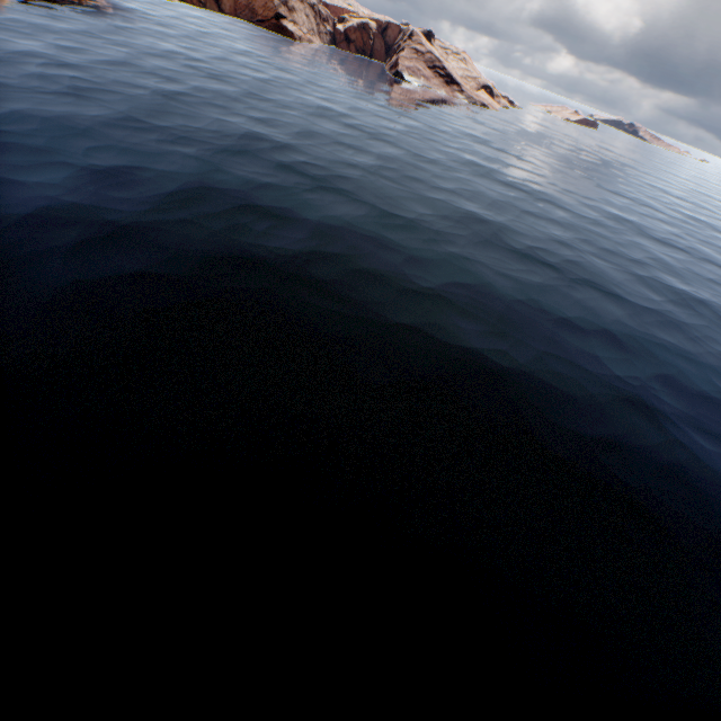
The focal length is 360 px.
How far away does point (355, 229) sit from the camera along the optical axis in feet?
76.8

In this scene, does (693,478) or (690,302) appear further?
(690,302)

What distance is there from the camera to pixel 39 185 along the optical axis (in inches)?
691

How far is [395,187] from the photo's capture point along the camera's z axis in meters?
31.4

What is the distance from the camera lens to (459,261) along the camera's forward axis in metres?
24.1

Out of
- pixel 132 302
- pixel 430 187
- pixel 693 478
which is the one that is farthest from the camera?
pixel 430 187

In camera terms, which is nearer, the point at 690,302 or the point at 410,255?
the point at 410,255

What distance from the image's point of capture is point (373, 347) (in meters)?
15.7

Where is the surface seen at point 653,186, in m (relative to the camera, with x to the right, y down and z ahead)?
(61.31, -36.36, 75.31)

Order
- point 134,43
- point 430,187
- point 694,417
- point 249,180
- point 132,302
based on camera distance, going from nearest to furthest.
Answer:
point 132,302, point 694,417, point 249,180, point 430,187, point 134,43

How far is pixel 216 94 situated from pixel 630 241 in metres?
46.7

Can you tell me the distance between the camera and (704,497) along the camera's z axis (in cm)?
1448

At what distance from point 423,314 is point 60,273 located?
15.5m

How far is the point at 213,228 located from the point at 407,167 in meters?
25.2

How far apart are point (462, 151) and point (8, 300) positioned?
52.5m

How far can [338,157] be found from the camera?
3309cm

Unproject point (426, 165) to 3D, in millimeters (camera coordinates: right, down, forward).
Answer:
(7204, -21366, 39406)

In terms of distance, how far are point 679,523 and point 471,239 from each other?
69.4 ft

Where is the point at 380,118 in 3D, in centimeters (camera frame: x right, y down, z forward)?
(275, -3375, 5034)

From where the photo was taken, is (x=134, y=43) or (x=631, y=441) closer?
(x=631, y=441)

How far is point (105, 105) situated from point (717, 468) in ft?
144

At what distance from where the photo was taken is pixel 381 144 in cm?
4047

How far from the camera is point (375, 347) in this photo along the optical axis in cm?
1570
